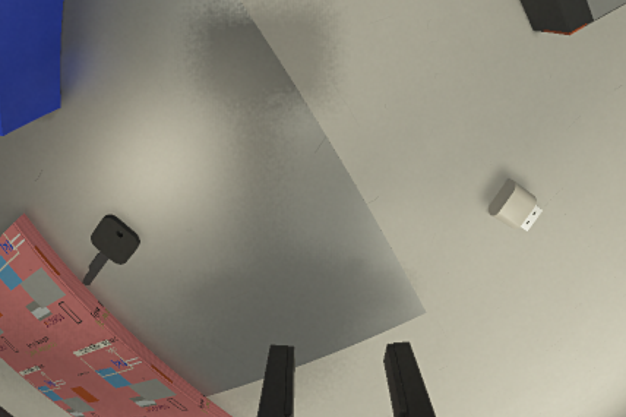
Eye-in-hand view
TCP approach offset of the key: 60 millimeters
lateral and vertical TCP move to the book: left by 167 millimeters, down by 77 millimeters
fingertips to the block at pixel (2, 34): 162 millimeters
